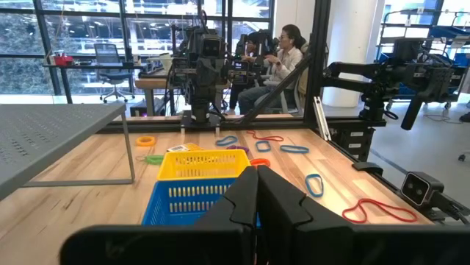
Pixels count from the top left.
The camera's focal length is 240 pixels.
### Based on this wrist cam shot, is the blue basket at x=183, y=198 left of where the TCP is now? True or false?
true

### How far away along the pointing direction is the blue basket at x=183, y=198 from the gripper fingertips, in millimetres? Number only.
224

